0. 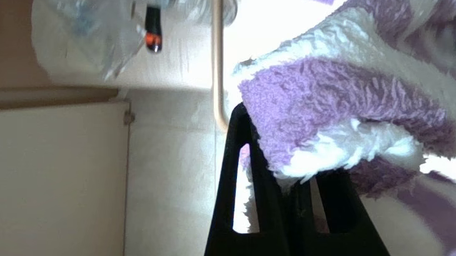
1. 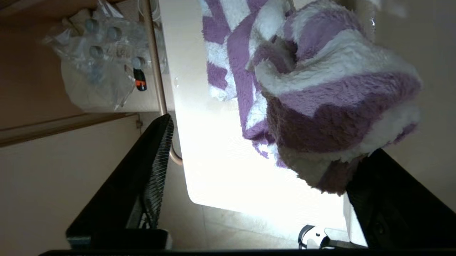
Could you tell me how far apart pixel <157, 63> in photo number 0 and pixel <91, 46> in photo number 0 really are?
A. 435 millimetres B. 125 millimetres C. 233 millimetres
C
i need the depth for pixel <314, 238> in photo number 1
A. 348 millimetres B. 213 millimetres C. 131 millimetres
A
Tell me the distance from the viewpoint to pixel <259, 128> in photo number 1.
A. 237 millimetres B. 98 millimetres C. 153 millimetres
A
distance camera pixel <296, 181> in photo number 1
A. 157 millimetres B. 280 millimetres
B
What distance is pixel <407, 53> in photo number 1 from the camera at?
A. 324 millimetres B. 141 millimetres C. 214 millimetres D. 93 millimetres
C
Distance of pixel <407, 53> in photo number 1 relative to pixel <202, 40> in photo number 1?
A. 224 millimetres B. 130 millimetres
A
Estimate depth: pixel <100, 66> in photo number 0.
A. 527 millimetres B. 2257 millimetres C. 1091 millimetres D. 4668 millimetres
C
